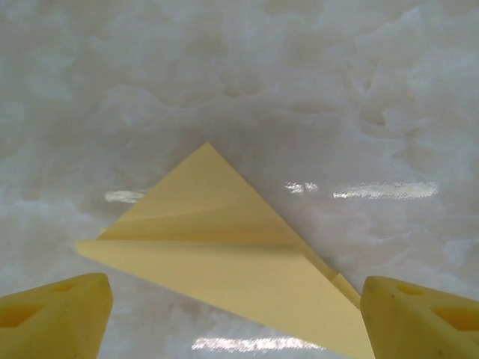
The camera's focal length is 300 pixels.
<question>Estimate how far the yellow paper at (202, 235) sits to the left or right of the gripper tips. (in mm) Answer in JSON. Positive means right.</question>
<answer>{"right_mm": -17}</answer>
